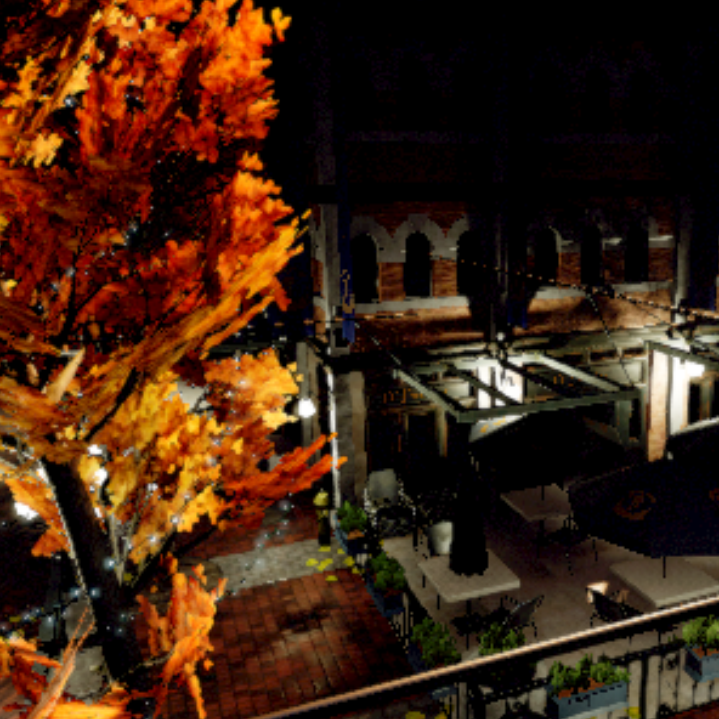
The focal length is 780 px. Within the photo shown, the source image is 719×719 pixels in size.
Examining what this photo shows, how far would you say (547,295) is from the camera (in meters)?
14.2

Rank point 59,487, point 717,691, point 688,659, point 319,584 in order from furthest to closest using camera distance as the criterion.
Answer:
point 319,584 → point 717,691 → point 688,659 → point 59,487

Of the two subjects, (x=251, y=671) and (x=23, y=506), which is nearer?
(x=23, y=506)

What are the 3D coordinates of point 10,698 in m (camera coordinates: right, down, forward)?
(-4.44, 4.43, 10.79)

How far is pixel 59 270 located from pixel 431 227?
8243 mm

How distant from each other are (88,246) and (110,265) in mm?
3367

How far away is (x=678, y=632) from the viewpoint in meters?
10.6

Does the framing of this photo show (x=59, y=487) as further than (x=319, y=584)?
No

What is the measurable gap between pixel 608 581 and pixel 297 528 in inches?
233

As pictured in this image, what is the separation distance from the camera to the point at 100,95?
533 cm

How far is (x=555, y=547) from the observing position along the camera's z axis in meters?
13.4

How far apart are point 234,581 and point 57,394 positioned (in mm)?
6737

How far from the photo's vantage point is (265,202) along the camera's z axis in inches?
291

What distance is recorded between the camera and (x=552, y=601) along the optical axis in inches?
460

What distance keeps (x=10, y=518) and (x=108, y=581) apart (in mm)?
10728

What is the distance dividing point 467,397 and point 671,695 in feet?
21.3

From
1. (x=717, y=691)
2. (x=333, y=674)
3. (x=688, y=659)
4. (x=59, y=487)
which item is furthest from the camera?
(x=333, y=674)

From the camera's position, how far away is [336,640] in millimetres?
11208

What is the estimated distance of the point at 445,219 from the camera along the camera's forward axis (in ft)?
44.1

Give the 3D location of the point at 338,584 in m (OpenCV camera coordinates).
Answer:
(-0.25, 3.67, 12.78)

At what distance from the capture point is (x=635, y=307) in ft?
48.5

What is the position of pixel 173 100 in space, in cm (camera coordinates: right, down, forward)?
(-126, -182, 573)
